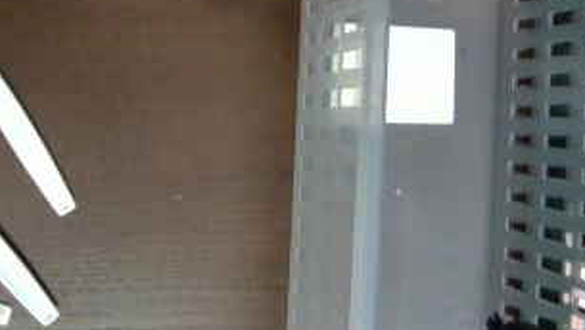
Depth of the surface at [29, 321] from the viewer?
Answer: Around 9.8 inches.
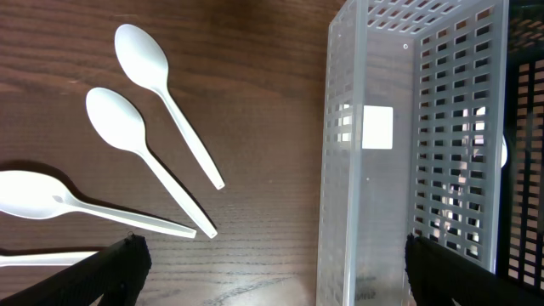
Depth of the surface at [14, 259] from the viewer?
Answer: Around 8.9 inches.
